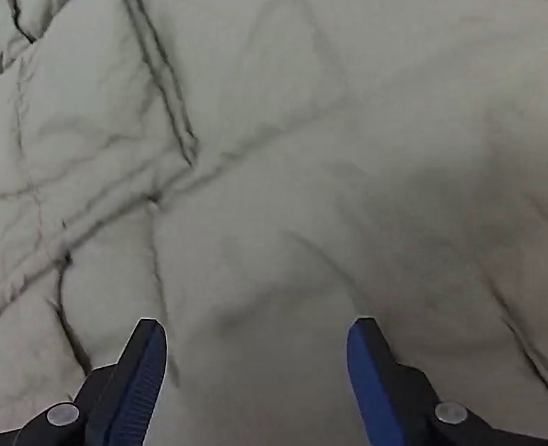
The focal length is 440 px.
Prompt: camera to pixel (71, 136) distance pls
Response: The camera is 20.7 centimetres from pixel (71, 136).

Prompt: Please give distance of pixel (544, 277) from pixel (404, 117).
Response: I get 6.7 centimetres.

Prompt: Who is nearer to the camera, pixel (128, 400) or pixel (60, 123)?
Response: Pixel (128, 400) sits closer.

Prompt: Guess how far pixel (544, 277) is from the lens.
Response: The depth is 11.2 centimetres.

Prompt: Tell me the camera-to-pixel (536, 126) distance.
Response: Around 11.4 centimetres.

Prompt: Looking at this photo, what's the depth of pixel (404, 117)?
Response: Approximately 13.4 centimetres.

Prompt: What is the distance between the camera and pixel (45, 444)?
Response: 6.3 centimetres or so.

